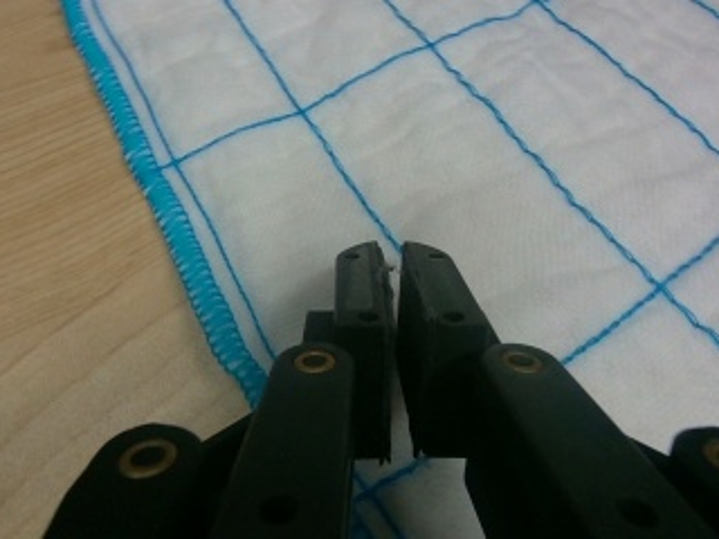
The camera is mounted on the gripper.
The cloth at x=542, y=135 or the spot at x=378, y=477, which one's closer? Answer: the spot at x=378, y=477
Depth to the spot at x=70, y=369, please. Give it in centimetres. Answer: 10.5 centimetres
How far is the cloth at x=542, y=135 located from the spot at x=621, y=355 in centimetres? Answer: 6.5 centimetres
